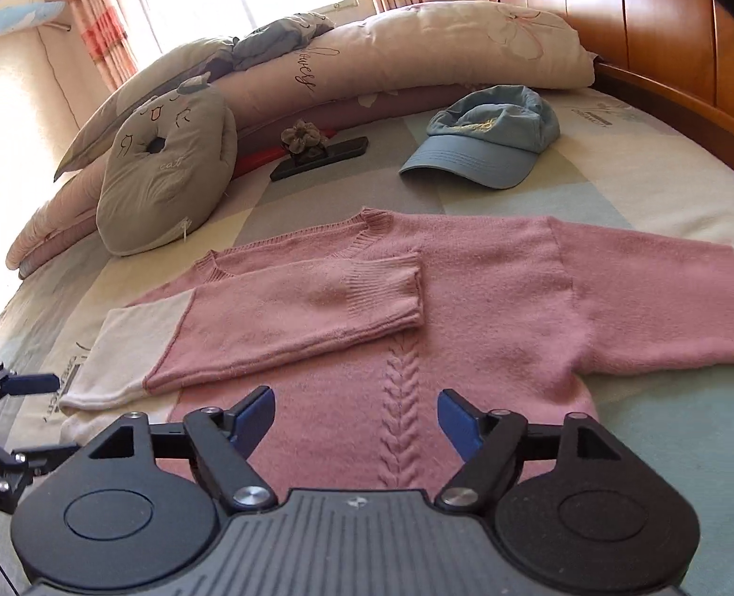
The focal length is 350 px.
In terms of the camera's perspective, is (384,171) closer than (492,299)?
No

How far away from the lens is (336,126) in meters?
0.637

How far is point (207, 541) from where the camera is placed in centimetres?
3.9

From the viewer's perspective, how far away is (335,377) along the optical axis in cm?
21.5

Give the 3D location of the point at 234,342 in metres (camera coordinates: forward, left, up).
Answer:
(0.260, 0.103, -0.034)

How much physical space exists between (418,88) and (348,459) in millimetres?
652

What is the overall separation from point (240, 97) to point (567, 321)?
65.5 cm

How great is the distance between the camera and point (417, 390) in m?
0.192

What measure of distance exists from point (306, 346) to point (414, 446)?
0.334 ft

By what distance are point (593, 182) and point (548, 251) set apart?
0.534 feet

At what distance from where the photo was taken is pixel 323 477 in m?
0.168

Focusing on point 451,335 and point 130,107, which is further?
point 130,107

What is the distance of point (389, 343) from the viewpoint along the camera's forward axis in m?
0.224

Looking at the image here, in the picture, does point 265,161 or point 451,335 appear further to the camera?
point 265,161

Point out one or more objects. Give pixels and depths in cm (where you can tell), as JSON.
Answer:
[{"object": "light blue cap", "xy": [487, 135], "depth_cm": 35.9}, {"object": "grey cat-face cushion", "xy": [166, 178], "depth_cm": 47.1}, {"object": "wooden headboard", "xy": [653, 41]}, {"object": "pink-and-white knit sweater", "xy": [464, 291], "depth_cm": 23.9}, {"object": "bed", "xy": [629, 187], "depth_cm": 28.9}, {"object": "fabric flower", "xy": [300, 136], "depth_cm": 50.9}]

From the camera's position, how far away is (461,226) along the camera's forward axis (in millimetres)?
288

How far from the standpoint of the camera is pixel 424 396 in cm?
18.9

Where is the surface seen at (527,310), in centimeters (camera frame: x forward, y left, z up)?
(21.0, -10.3, -0.7)
